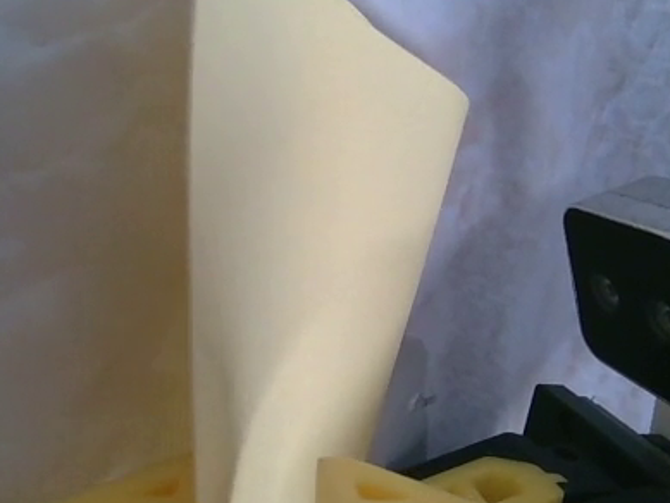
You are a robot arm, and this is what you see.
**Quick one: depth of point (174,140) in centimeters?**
9.6 centimetres.

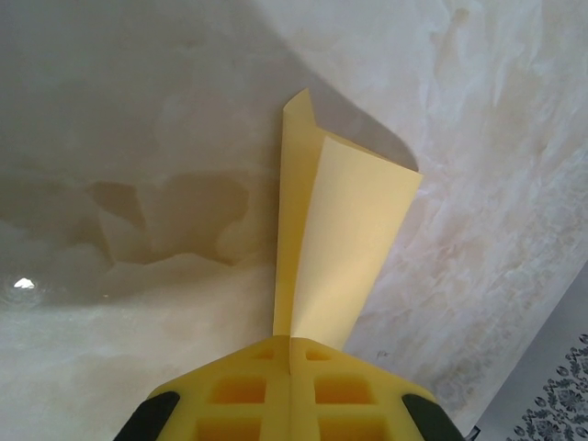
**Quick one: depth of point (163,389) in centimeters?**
6.5 centimetres.

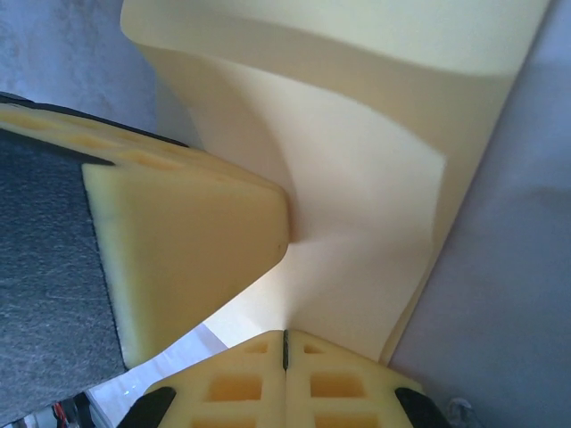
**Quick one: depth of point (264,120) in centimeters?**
8.1 centimetres.

